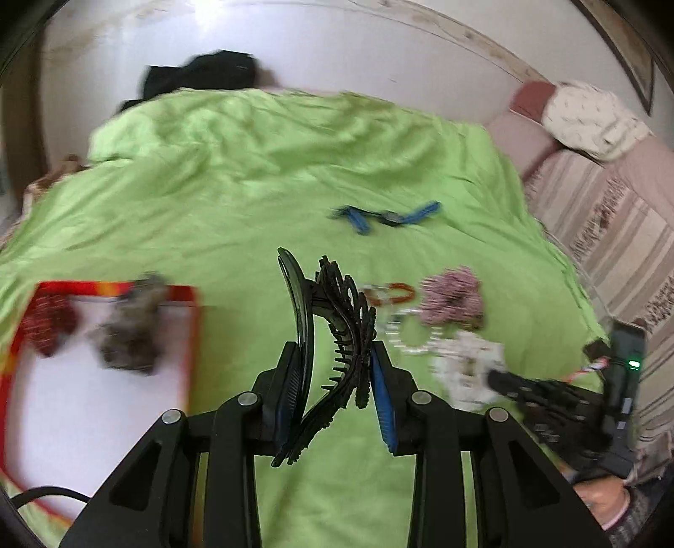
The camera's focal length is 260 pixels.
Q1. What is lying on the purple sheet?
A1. The sheet is green, not purple, and it has bracelets, scrunchies and a watch-like item on it.

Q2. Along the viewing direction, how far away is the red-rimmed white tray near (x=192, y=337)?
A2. 211 mm

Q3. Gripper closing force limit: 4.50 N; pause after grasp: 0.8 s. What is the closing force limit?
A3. 4.50 N

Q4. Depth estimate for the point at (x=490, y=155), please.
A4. 472 mm

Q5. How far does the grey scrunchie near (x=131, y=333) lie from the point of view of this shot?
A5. 150 mm

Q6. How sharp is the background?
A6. Soft and somewhat blurry.

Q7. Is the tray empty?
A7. No, there are soft, bunched items in the tray.

